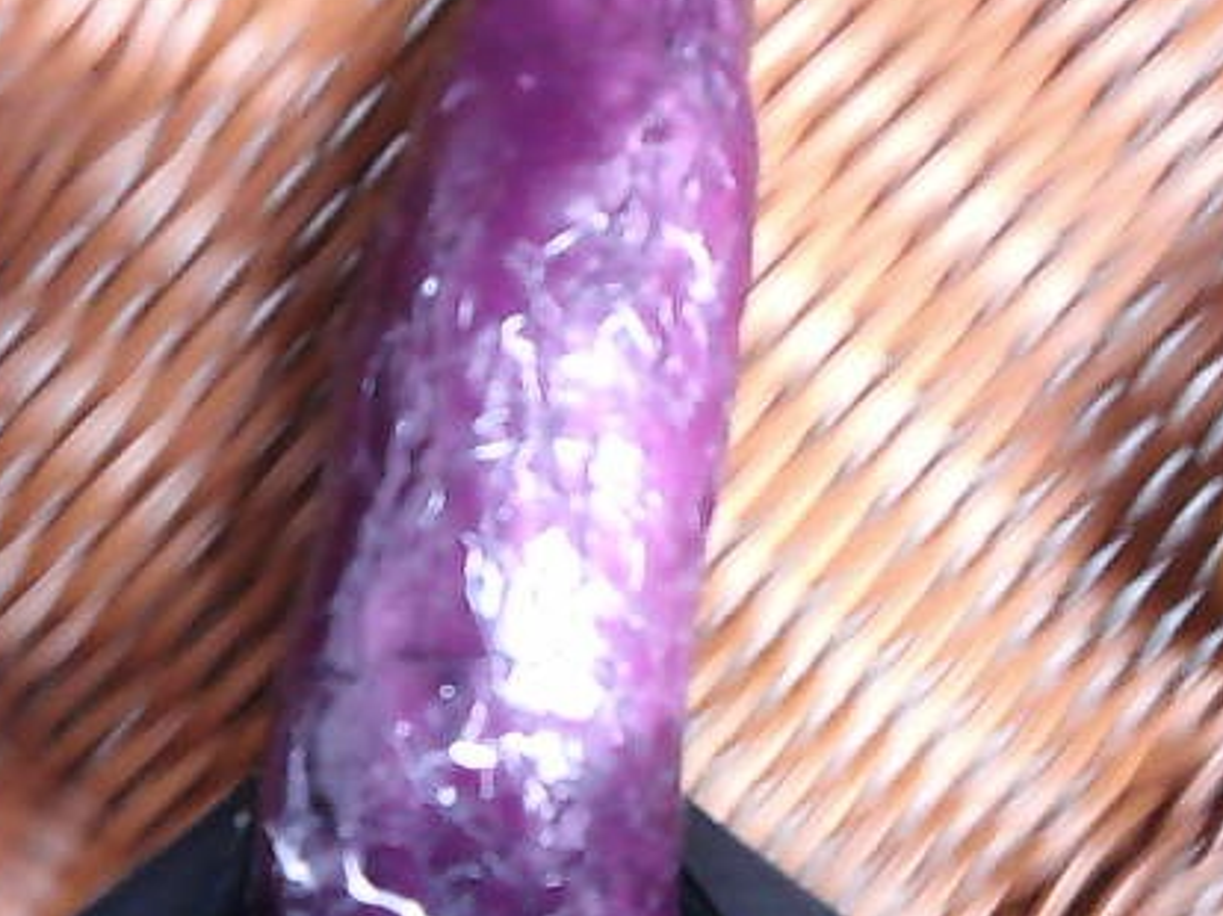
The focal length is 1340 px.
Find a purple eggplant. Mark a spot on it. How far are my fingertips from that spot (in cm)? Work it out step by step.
Where the fingertips would meet: pixel (450, 816), depth ≈ 13.3 cm
Purple eggplant: pixel (465, 884), depth ≈ 9.5 cm
Forward = object depth − fingertip depth = 9.5 − 13.3 = -3.8 cm
Right of the fingertips ≈ 0.1 cm
Down from the fingertips ≈ -0.3 cm
Distance = √(forward² + right² + down²) = √((-3.8)² + 0.1² + (-0.3)²) = 3.8 cm
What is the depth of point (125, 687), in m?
0.170
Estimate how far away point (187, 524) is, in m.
0.168
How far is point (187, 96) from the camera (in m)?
0.160
